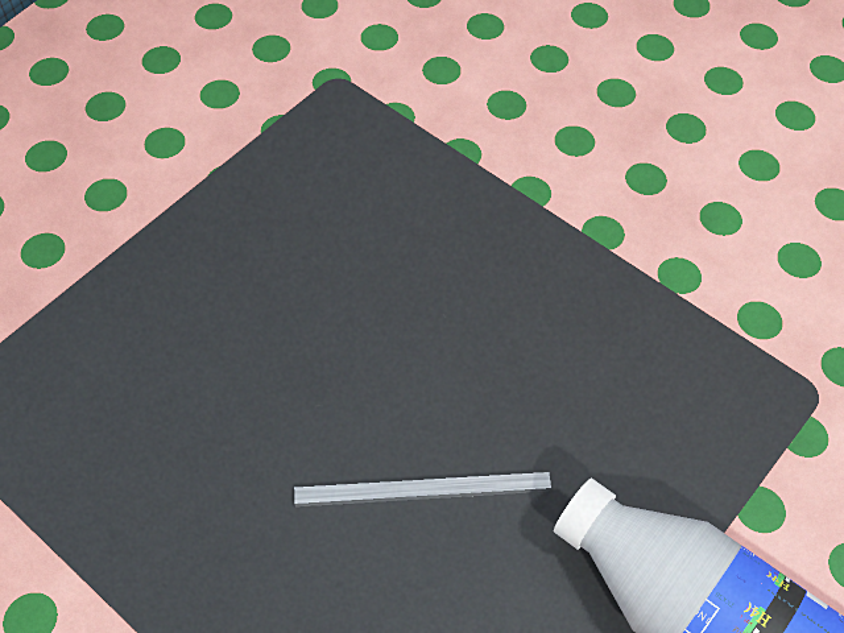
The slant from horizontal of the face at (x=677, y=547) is 25°.
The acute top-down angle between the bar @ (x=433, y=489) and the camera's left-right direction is 4°.
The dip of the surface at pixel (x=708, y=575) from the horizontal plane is 4°.
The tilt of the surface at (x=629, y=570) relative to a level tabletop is 50°.
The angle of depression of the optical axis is 58°.
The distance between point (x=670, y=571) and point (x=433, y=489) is 4.9 in.
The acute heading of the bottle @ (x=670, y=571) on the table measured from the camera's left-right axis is 39°.
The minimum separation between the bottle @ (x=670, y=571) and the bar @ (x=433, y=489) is 0.8 in.
